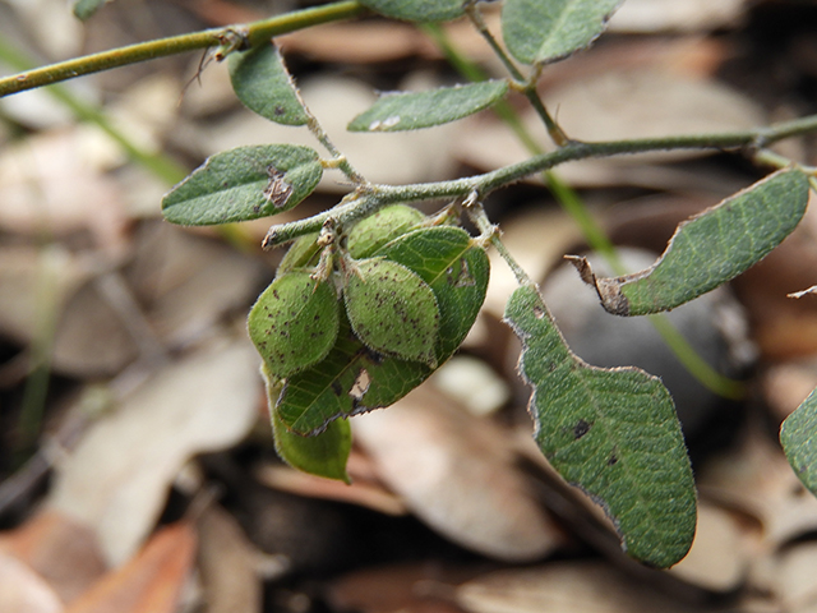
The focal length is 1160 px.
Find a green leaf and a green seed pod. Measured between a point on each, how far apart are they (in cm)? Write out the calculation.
Green leaf: pixel (608, 437), depth ≈ 6.9 cm
Green seed pod: pixel (392, 310), depth ≈ 6.6 cm
Gap across the image ≈ 1.5 cm
Depth gap = 6.9 - 6.6 = 0.3 cm
Straight-line distance = √(gap across the image² + depth gap²) = √(1.5² + 0.3²) = 1.5 cm
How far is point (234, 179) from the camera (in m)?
0.072
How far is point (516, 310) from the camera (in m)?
0.070
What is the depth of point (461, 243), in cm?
7.0
